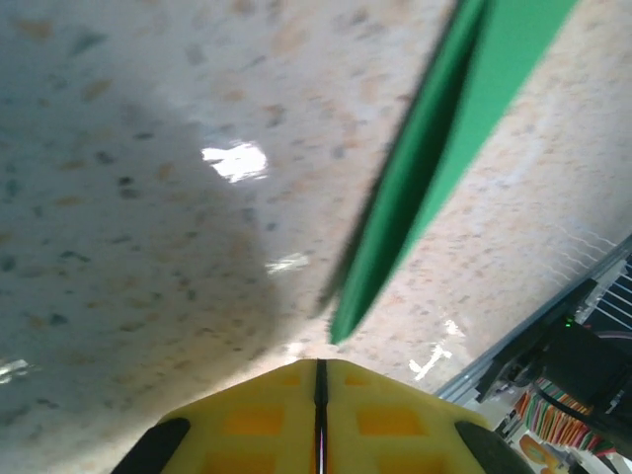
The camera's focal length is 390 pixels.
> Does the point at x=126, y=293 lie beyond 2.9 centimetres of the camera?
Yes
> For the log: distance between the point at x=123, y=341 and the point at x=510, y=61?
Approximately 10.1 centimetres
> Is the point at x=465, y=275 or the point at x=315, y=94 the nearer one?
The point at x=315, y=94
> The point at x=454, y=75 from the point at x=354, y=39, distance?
Approximately 3.0 centimetres
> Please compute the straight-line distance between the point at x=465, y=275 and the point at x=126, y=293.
Approximately 13.4 centimetres
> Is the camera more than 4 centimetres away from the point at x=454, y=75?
Yes
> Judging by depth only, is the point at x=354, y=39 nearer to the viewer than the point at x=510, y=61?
Yes
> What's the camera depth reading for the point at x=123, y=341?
Approximately 6.6 centimetres
